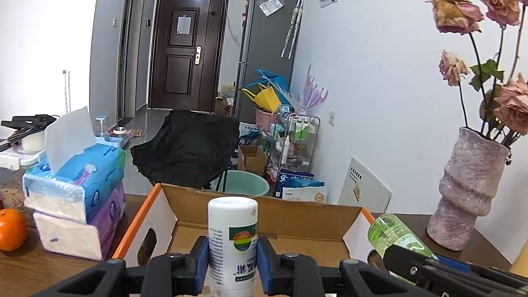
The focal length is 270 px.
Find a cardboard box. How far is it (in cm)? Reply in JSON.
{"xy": [252, 159], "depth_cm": 217.3}
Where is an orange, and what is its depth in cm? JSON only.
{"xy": [8, 228], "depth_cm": 27.6}
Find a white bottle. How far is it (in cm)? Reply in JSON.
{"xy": [231, 215], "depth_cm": 12.3}
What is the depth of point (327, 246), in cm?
41.5
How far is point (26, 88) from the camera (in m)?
2.099
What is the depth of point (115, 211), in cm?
37.8
